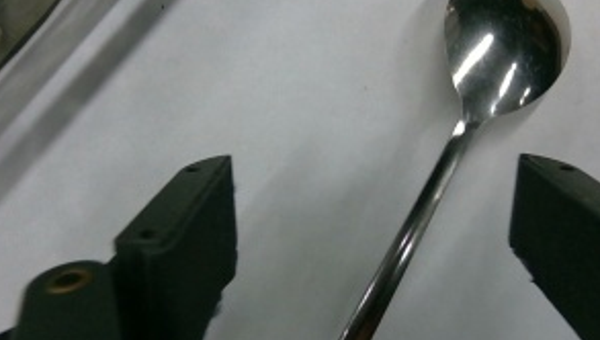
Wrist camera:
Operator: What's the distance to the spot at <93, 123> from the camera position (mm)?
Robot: The spot at <93, 123> sits about 132 millimetres away.
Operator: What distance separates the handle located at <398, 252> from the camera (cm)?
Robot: Around 12.6 centimetres.
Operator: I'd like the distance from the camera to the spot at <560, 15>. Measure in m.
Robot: About 0.119 metres.
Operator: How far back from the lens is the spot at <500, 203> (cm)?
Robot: The camera is 12.4 centimetres from the spot at <500, 203>.
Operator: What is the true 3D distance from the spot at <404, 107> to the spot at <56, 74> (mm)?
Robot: It comes to 101 millimetres.
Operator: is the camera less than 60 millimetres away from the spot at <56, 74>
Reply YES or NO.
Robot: NO.
